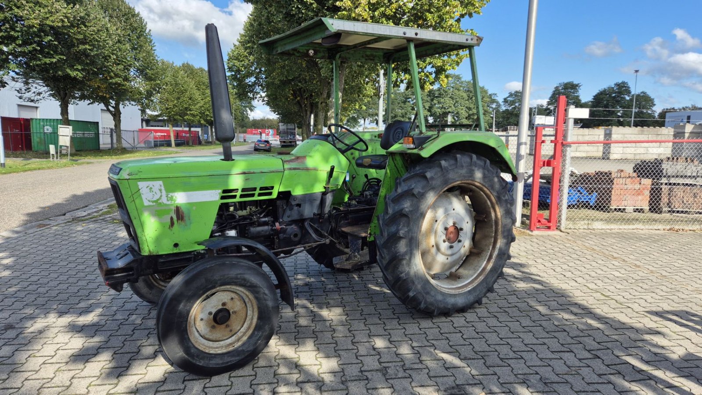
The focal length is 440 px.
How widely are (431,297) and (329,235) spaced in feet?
3.37

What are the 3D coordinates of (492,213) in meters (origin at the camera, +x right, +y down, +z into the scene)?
(1.28, 0.14, 3.95)

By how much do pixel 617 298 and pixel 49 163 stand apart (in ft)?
67.2

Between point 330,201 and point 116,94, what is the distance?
88.9 ft

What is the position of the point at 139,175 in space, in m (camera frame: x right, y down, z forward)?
(-1.40, -0.15, 2.88)

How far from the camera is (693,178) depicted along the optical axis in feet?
27.6

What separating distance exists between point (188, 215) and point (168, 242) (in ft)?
0.74

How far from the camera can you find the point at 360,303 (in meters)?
4.05

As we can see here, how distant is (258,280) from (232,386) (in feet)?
2.15

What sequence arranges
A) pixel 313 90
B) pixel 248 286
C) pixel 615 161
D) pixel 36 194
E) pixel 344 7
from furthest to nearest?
pixel 313 90 > pixel 615 161 > pixel 344 7 > pixel 36 194 > pixel 248 286

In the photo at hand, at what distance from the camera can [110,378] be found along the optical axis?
9.07 ft

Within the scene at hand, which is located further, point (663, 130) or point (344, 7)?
point (663, 130)

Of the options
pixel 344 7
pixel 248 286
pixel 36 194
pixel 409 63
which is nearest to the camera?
pixel 248 286

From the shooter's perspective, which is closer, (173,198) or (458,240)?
(173,198)

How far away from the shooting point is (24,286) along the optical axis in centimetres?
441

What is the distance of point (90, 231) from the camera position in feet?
22.3

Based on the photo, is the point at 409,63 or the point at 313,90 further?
the point at 313,90

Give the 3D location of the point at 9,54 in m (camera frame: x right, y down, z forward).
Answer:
(-14.41, -6.04, 18.42)

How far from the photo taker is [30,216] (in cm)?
773

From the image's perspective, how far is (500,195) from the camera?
152 inches

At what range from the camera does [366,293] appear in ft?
14.1

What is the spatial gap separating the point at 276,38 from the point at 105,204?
703 cm

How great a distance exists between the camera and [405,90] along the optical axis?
22.0 ft
